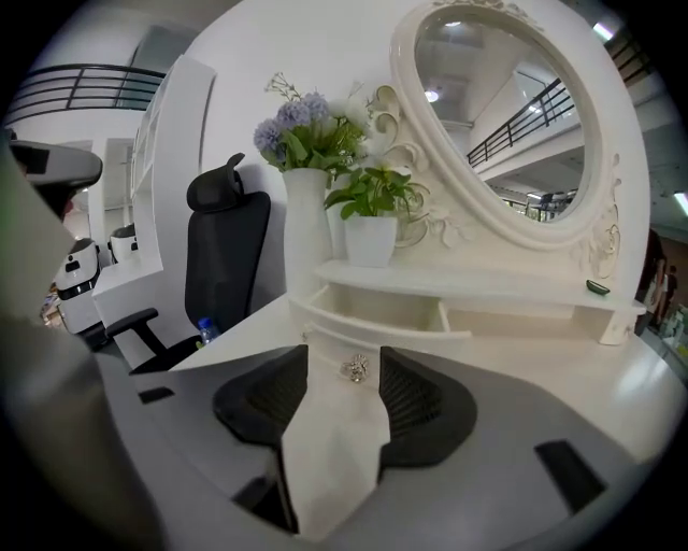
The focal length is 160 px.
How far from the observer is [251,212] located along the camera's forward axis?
0.40 metres

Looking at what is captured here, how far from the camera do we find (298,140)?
0.546ft

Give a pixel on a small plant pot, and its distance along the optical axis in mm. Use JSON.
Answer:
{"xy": [371, 239], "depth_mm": 201}

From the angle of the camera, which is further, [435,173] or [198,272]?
[198,272]

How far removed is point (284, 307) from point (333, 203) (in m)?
0.21

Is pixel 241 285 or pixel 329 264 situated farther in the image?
pixel 241 285

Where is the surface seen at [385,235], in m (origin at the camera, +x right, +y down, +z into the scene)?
(0.053, -0.043, 0.196)

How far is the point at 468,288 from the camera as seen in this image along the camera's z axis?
15.1 cm

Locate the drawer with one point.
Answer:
[376,309]

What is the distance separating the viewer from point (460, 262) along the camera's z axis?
9.85 inches

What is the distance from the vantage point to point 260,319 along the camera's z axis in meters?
0.26

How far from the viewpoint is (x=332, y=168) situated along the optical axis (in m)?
0.24

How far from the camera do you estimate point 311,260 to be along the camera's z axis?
0.839ft

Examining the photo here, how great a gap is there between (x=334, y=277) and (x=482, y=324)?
0.27m

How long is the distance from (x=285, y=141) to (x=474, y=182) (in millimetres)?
291

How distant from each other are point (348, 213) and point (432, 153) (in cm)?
18.5

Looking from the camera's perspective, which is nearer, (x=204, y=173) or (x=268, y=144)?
(x=268, y=144)

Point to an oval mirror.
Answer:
(505,118)

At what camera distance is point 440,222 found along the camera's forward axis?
24.7cm

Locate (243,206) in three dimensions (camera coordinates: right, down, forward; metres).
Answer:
(-0.293, -0.188, 0.421)
